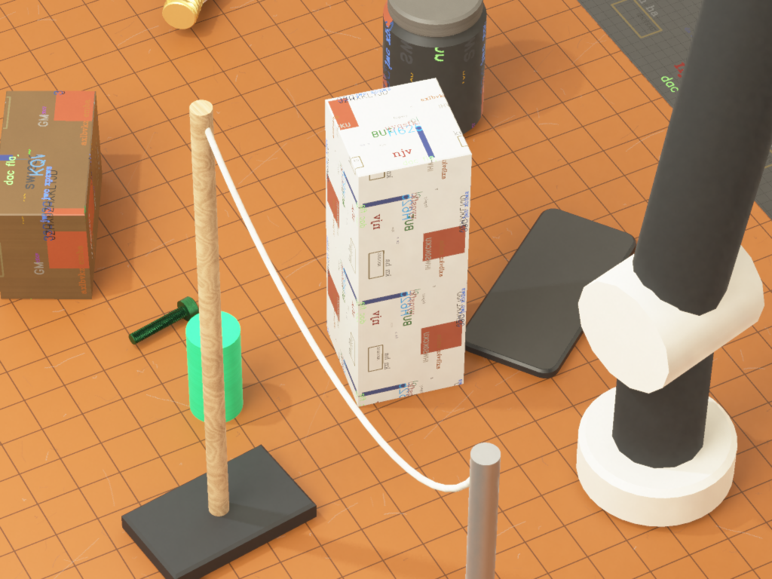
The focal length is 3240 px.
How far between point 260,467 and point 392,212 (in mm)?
189

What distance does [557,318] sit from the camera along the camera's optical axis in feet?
6.999

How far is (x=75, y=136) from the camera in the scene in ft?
7.051

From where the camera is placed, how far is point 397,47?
2210 mm

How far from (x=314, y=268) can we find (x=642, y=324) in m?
0.341

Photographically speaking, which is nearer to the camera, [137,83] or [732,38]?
[732,38]

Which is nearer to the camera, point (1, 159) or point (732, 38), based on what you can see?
point (732, 38)

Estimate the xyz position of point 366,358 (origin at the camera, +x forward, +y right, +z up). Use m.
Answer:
(2.057, -0.013, -0.044)

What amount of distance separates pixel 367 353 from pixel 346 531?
0.118m

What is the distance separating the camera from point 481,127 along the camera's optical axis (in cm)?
227.5

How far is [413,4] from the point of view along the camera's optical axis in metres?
2.195

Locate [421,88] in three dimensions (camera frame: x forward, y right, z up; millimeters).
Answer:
(1996, 22, 124)

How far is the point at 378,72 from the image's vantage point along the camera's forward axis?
2315mm

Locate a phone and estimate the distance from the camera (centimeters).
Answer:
(544, 292), 215.0 centimeters

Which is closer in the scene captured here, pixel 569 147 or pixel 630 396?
pixel 630 396

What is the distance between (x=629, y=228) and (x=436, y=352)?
205 millimetres

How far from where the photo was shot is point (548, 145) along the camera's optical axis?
226.2cm

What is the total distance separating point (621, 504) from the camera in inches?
79.07

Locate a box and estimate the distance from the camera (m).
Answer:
[396,240], 1.989 m
